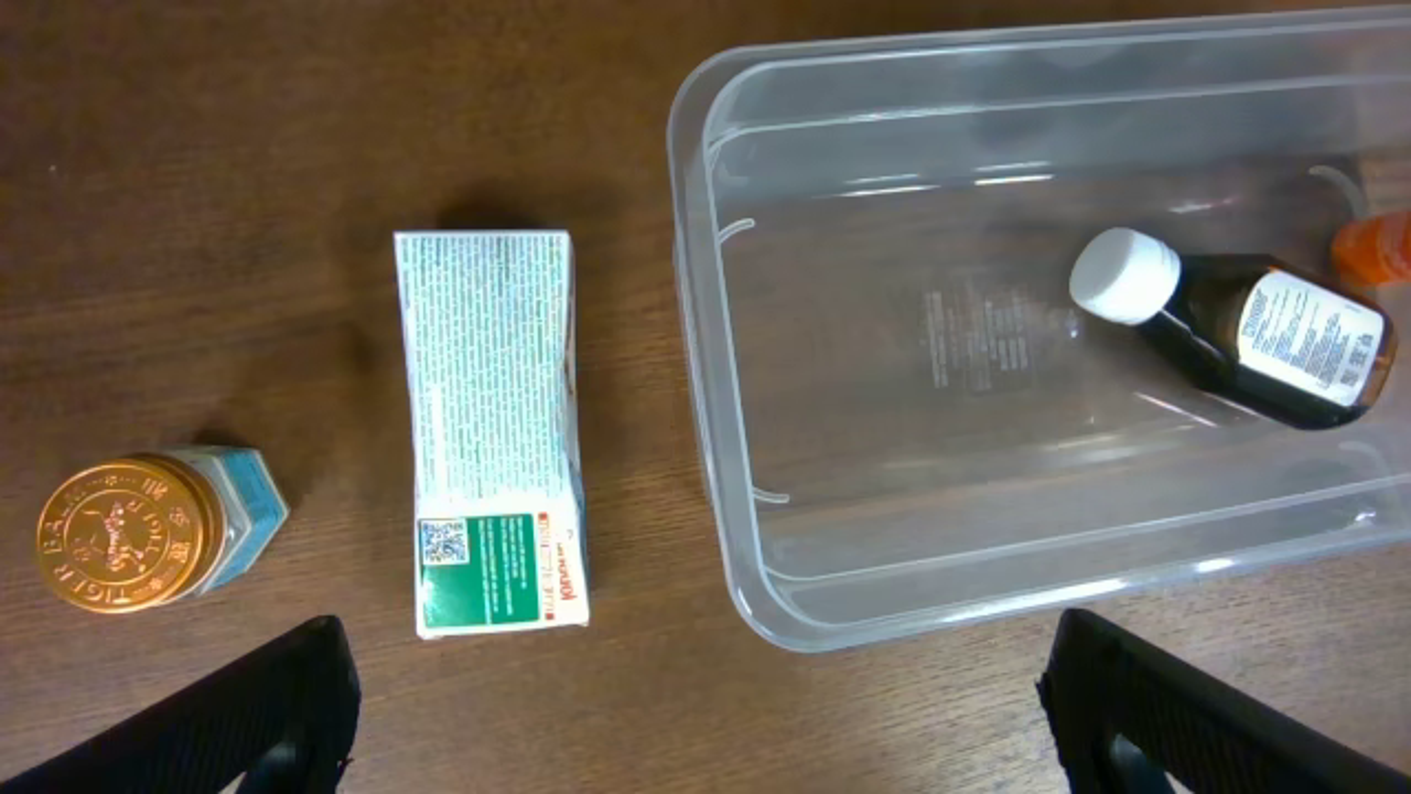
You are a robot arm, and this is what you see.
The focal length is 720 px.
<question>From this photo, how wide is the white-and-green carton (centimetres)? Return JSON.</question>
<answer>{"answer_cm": 4.7}</answer>
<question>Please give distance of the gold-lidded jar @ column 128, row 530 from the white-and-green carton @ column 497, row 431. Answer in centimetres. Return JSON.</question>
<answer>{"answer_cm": 9.2}</answer>
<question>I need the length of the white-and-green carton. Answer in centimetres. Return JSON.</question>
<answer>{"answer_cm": 11.8}</answer>
